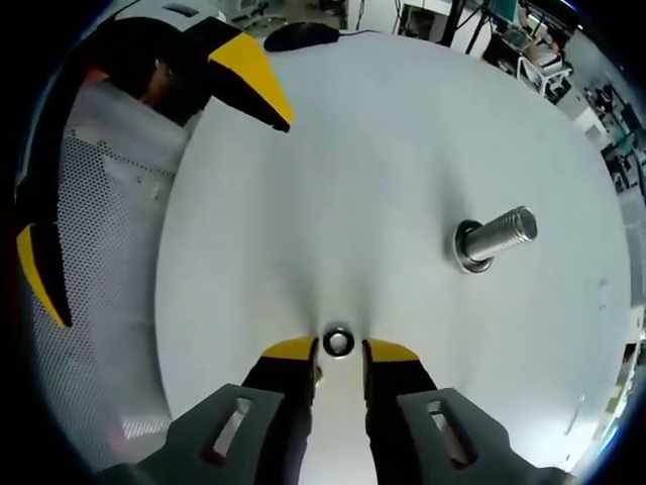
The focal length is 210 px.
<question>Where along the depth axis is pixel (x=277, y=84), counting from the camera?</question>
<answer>Its depth is about 7.1 centimetres.</answer>
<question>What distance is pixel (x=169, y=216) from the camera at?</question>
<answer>Around 14.2 centimetres.</answer>
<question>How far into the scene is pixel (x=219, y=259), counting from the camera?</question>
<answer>It's 13.3 centimetres away.</answer>
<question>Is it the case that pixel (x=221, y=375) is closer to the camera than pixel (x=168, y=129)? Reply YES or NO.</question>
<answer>YES</answer>
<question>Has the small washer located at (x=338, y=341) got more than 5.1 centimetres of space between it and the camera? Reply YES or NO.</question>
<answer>YES</answer>
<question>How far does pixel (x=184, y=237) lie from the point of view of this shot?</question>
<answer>Looks like 13.7 centimetres.</answer>
